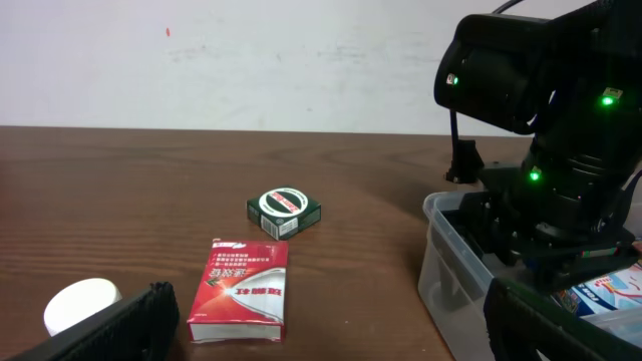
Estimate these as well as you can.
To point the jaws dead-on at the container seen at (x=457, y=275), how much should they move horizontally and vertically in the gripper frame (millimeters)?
Right: 95 millimeters, down: 89 millimeters
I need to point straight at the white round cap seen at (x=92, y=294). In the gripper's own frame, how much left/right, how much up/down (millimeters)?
Left: 118 millimeters, down: 52 millimeters
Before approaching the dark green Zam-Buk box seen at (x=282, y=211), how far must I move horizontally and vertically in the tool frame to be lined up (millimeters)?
Left: 46 millimeters, down: 117 millimeters
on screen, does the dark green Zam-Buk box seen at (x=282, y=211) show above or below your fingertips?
Above
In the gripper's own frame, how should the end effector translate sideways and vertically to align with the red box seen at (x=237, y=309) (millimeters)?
Left: 66 millimeters, down: 125 millimeters
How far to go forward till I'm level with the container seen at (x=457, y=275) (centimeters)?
10.7 centimeters
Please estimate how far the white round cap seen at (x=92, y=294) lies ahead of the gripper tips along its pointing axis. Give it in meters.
0.051 meters
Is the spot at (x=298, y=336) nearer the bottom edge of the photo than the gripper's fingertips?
Yes
